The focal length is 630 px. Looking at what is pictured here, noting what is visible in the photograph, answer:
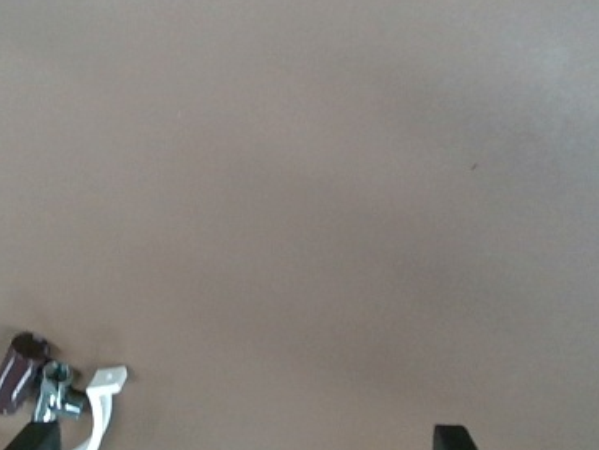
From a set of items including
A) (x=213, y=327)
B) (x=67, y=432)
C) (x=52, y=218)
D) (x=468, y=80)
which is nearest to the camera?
(x=468, y=80)

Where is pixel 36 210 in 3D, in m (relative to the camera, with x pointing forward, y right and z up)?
(0.441, -0.187, 0.010)

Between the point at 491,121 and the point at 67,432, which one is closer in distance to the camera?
the point at 491,121

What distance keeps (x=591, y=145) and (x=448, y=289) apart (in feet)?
0.47

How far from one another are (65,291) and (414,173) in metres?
0.27

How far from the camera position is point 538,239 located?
46.0 centimetres

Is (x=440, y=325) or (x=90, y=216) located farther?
(x=440, y=325)

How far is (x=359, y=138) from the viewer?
427mm

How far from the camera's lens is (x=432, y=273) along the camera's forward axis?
469 millimetres

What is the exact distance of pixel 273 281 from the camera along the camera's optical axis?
0.47 metres

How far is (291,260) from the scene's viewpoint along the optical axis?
462 mm

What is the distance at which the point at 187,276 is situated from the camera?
18.31 inches

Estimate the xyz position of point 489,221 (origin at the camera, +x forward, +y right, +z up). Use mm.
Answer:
(453, 136, 2)

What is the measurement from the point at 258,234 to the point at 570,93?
231mm

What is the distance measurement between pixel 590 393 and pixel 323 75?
340 millimetres

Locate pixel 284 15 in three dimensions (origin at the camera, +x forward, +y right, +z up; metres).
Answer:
(0.393, -0.009, 0.131)

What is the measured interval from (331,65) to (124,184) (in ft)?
0.54

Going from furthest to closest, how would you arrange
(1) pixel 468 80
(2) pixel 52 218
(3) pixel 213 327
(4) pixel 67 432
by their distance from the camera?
(4) pixel 67 432 → (3) pixel 213 327 → (2) pixel 52 218 → (1) pixel 468 80

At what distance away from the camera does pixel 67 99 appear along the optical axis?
0.41 metres

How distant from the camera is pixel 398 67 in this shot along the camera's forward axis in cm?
40.8

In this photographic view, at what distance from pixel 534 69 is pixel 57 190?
1.091 ft

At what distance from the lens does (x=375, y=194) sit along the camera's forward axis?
443 mm

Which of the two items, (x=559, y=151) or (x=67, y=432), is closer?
(x=559, y=151)
